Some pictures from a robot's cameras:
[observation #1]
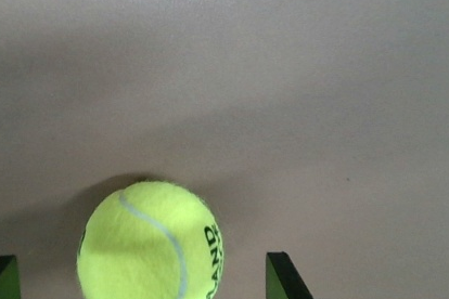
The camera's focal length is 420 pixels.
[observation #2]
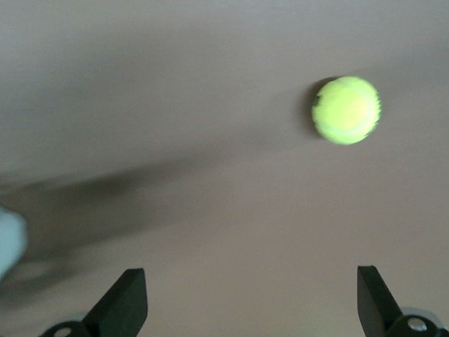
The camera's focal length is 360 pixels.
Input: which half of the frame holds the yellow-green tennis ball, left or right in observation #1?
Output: Left
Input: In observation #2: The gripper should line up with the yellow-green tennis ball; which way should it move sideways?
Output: Right
